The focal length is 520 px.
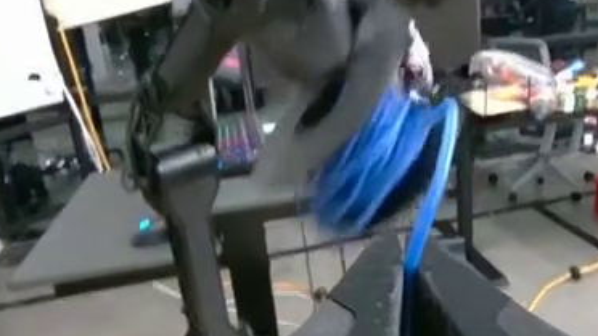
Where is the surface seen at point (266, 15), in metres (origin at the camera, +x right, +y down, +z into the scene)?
(-0.014, -0.068, 0.233)

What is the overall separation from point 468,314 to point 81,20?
3300mm

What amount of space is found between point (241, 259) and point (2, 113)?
2.20 meters

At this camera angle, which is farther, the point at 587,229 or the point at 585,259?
the point at 587,229

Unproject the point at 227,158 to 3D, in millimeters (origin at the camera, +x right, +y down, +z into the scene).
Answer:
(-144, -20, 1099)

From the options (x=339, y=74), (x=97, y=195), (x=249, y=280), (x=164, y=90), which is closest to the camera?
(x=339, y=74)

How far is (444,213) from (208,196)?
2.63 metres

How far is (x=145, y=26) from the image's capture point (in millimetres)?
3255

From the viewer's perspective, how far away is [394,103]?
17.1 centimetres

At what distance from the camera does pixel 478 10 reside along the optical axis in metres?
3.26

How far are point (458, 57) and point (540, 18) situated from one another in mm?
834

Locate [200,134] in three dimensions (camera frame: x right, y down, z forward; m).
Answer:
(-0.102, -0.036, 0.563)

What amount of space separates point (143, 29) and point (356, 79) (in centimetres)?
332.3

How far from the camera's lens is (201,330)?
61.9 cm

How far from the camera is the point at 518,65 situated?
2300 millimetres

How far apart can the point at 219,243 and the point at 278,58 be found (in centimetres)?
79.6

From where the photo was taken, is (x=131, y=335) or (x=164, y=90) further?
(x=131, y=335)

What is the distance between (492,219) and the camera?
2944 mm

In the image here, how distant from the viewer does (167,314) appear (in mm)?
2442

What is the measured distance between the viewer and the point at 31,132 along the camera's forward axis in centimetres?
286.7

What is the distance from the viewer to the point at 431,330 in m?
0.08

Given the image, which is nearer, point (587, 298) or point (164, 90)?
point (164, 90)

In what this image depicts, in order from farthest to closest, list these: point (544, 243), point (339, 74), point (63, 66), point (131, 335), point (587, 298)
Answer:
point (63, 66) → point (544, 243) → point (131, 335) → point (587, 298) → point (339, 74)
